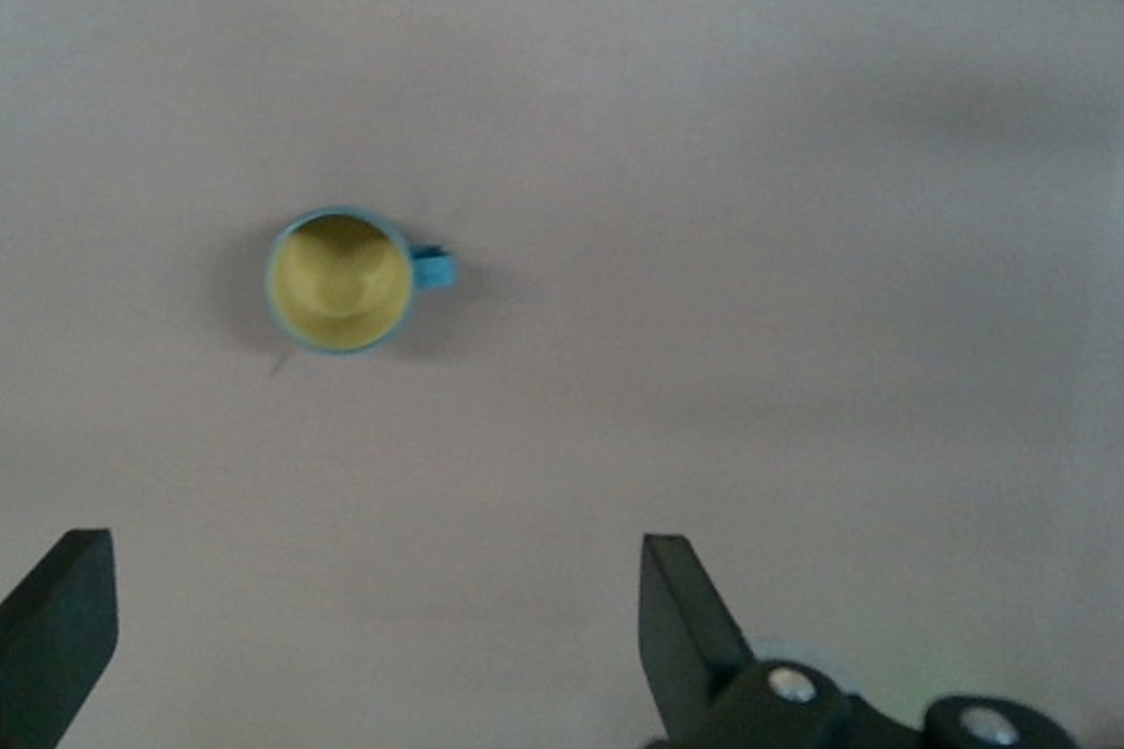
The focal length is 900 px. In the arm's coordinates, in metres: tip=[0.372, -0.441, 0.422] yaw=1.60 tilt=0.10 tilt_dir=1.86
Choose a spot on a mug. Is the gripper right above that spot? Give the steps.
Mug: pixel (346, 277)
Where the gripper would land: (357, 314)
Gap right in the image: about -0.005 m
Gap up in the image: about 0.020 m
Image right, in the arm's axes = (cos(yaw), sin(yaw)) = (cos(1.60), sin(1.60)) = (-0.029, 1.000)
Image up, in the arm's axes = (-sin(yaw), cos(yaw)) = (-1.000, -0.029)
Move = gap right * image right + gap up * image up = -0.005 * (-0.029, 1.000) + 0.020 * (-1.000, -0.029) = (-0.020, -0.006) m
Goal = tip + move = (0.372, -0.441) + (-0.020, -0.006) = (0.352, -0.447) m
Length of the move = sqrt((-0.020)^2 + (-0.006)^2) = 0.021 m
Lined up (within 0.02 m)? 0.021 >= 0.02, so no
